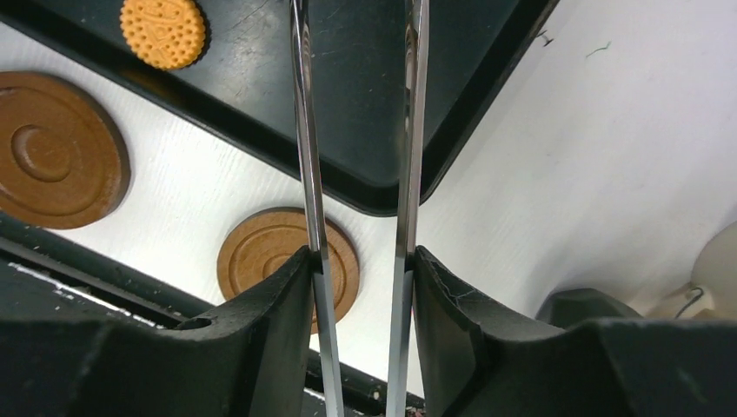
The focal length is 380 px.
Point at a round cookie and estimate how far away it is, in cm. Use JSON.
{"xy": [65, 168], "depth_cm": 26.2}
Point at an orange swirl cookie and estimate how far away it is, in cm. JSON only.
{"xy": [162, 23], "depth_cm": 22.5}
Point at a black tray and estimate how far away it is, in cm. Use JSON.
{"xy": [229, 93], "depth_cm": 25.0}
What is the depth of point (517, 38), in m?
0.224
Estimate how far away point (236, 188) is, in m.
0.274
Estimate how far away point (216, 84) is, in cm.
24.8
